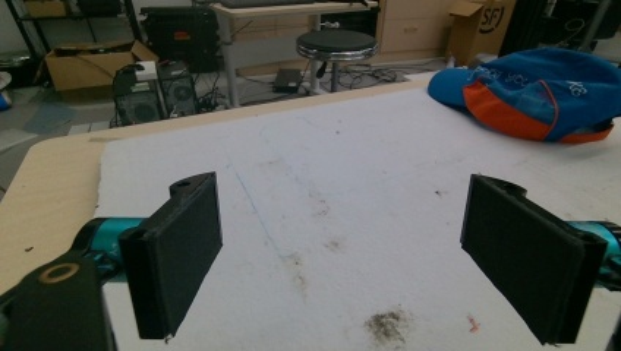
(1) Between the cap located at (530, 92) and the spot at pixel (221, 256), how far is it? Reply in plain English.
Solution: A straight line from the spot at pixel (221, 256) to the cap located at (530, 92) would be 404 mm long.
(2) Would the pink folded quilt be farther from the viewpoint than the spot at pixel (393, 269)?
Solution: This photo doesn't show any pink folded quilt.
